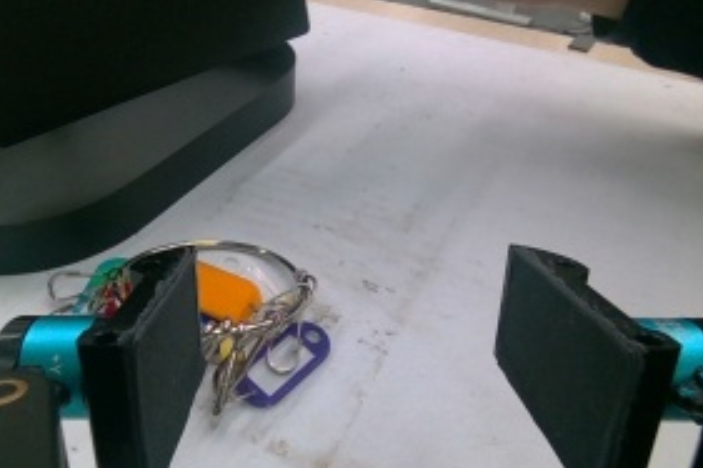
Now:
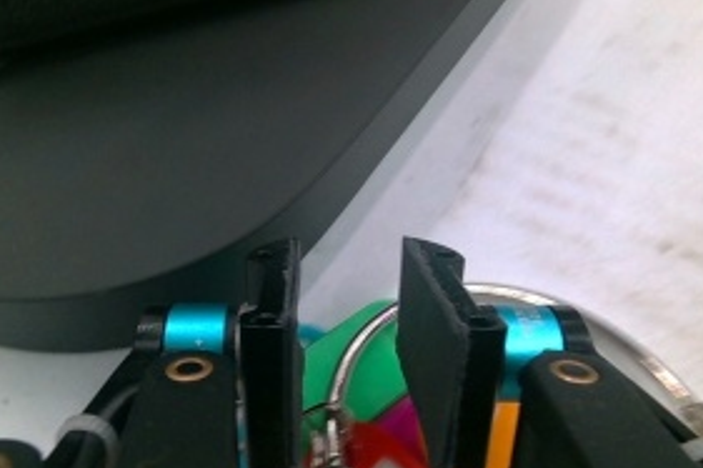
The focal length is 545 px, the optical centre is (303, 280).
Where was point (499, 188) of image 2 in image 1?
[237, 208]
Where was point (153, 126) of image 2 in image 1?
[62, 190]
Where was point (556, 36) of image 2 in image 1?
[286, 147]
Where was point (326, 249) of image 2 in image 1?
[142, 233]
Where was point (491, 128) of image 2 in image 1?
[240, 185]
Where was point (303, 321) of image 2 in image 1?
[124, 259]
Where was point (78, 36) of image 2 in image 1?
[28, 154]
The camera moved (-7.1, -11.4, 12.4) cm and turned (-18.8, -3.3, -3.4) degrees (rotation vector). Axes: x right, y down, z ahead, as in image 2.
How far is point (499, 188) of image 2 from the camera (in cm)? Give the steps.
In image 1: (237, 208)
Lens distortion: small
Corrected for the turn = (237, 208) rotated by (18.8, 3.3, 3.4) degrees = (274, 8)
Disparity in x = 274 - 499 = -225 px
Pixels from centre = 274 - 303 = -29 px
Depth = (focal length × move right - pixels from centre × move ahead) / disparity = (545 × (-7.1) - (-29) × 12.4) / (-225) = (-3869.5 - (-359.6)) / (-225) = -3509.9 / (-225) = 15.6 cm
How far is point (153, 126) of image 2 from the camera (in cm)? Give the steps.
In image 1: (62, 190)
Lens distortion: small
Corrected for the turn = (62, 190) rotated by (18.8, 3.3, 3.4) degrees = (84, -22)
Disparity in y = -22 - 126 = -148 px
Pixels from centre = -22 - 280 = -302 px
Depth = (focal length × move down - pixels from centre × move ahead) / disparity = (545 × (-11.4) - (-302) × 12.4) / (-148) = (-6213 - (-3744.8)) / (-148) = -2468.2 / (-148) = 16.7 cm
